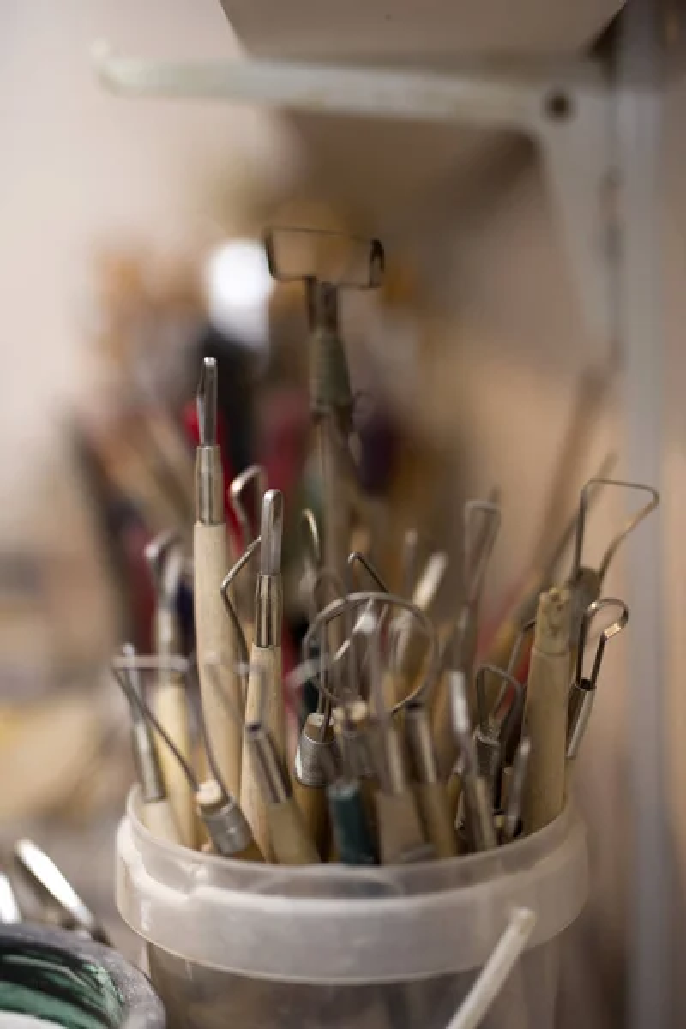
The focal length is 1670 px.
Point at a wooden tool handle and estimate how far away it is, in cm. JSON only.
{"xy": [218, 654], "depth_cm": 51.5}
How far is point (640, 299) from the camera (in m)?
0.680
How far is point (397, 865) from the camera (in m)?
0.463
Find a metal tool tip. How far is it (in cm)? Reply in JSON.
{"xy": [271, 532], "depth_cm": 49.2}
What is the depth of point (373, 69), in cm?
66.6
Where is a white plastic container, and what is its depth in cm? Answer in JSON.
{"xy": [347, 932], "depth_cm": 46.2}
